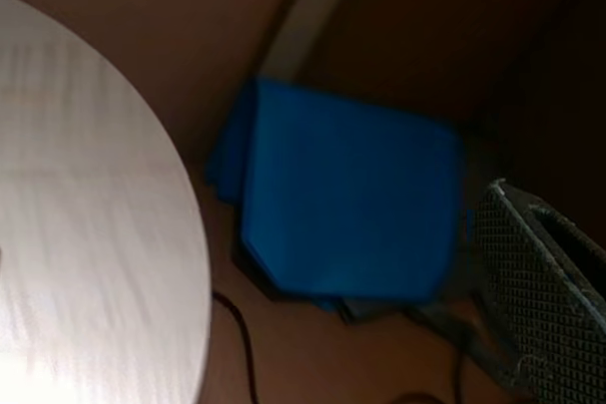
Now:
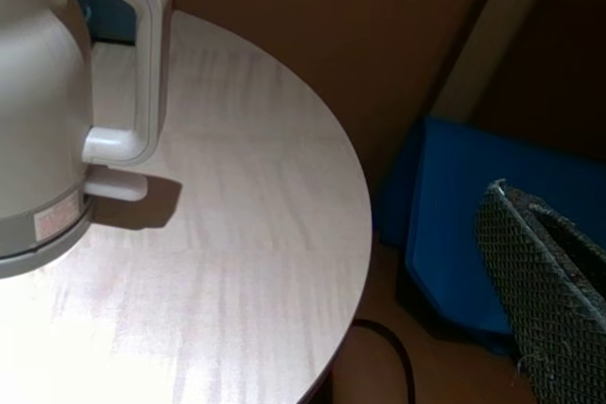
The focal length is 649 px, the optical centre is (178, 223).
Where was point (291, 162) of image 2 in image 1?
[123, 203]
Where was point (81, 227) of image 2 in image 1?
out of view
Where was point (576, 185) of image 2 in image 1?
[395, 144]
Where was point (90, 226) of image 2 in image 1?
out of view
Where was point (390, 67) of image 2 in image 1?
[220, 25]
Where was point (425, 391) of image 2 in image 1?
[262, 358]
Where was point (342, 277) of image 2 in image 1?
[182, 353]
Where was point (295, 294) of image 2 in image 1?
[135, 383]
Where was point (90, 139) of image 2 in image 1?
out of view
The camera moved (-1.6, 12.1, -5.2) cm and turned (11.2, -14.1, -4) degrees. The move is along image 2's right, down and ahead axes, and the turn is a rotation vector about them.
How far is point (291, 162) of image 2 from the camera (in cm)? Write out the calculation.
Same point in image 1: (123, 203)
Lens distortion: small
With the camera's turn undone = (123, 203) rotated by (-11.2, 14.1, 4) degrees = (282, 334)
Shift in y = 334 - 162 = 172 px
Pixels from centre = 334 - 223 = 111 px
Depth = (focal length * move down - pixels from centre * move ahead) / shift = (649 * 12.1 - 111 * (-5.2)) / 172 = (7852.9 - (-577.2)) / 172 = 8430.1 / 172 = 49.0 cm
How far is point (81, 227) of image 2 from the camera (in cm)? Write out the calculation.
Same point in image 1: out of view, so can't triangulate
Estimated depth: about 42.6 cm
